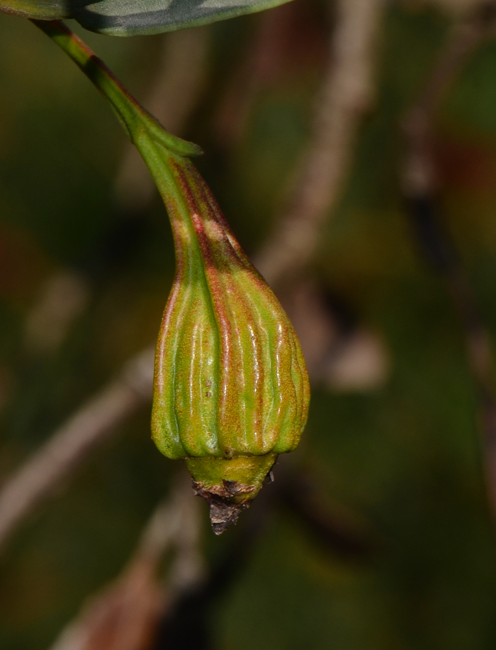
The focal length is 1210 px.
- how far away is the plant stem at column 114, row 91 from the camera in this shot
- Approximately 79 millimetres
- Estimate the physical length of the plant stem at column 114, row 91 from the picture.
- Approximately 14 millimetres
